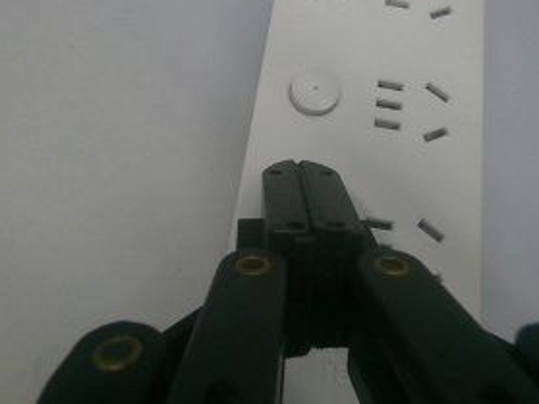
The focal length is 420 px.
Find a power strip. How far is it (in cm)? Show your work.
Position in the image: (369, 107)
Edges: (253, 126), (482, 128)
Apparent size = sqrt((482 - 253)**2 + (128 - 126)**2) = 229 px
Physical size ~ 6.6 cm
Depth = focal length * physical size / apparent size = 420 * 6.6 / 229 = 12.1 cm
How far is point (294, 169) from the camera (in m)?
0.092
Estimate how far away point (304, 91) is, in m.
0.119
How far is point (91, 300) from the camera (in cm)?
13.3
